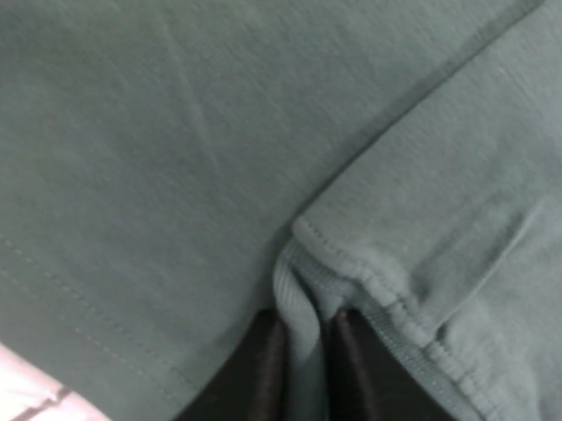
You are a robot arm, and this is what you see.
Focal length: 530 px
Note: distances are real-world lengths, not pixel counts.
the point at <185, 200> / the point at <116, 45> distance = 2.9 cm
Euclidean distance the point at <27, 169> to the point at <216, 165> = 3.2 cm
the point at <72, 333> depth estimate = 10.2 cm
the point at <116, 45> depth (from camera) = 8.8 cm
